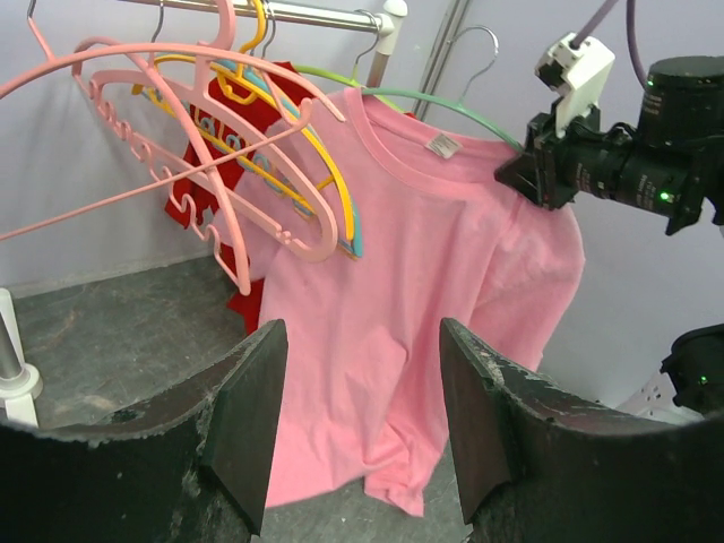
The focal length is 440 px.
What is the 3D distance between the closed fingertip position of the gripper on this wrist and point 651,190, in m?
0.329

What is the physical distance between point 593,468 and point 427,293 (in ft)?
1.752

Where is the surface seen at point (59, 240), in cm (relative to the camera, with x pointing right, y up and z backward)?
(-50.7, 5.0, -71.5)

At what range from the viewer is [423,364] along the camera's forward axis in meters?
0.637

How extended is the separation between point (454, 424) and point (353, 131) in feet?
1.501

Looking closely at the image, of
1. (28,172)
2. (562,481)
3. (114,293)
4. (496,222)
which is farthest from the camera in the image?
(114,293)

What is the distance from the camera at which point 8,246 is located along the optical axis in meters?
0.674

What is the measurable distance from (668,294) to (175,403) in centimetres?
93.4

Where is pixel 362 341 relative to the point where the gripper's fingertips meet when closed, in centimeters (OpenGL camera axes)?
(-0.7, -8.1, -48.0)

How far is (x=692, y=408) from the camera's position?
485 millimetres

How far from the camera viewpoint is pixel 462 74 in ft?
3.256

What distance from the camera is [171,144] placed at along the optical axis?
71.9 cm

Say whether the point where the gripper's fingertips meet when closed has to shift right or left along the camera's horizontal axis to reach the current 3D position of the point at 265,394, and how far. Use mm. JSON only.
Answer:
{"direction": "left", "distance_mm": 24}

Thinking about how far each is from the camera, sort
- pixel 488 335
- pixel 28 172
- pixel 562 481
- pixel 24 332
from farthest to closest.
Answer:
pixel 24 332 → pixel 28 172 → pixel 488 335 → pixel 562 481

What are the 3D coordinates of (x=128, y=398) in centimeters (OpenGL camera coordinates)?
(-36.3, -19.3, -66.0)

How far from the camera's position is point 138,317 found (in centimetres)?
76.7

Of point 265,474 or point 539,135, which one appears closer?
point 265,474

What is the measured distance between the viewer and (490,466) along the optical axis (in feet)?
0.288

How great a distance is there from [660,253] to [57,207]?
40.35 inches

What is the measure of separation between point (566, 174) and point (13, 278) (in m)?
0.829

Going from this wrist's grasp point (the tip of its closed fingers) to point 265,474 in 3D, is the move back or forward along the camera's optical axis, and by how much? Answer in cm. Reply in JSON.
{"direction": "back", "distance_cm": 3.5}

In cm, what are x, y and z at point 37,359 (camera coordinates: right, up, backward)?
(-50.2, -13.4, -66.1)

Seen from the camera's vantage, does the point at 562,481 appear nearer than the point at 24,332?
Yes

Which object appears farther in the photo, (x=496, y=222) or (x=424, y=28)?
(x=424, y=28)

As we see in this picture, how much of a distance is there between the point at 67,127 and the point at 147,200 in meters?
0.175

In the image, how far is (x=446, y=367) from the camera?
13.2 centimetres

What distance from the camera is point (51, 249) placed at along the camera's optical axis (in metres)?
0.716
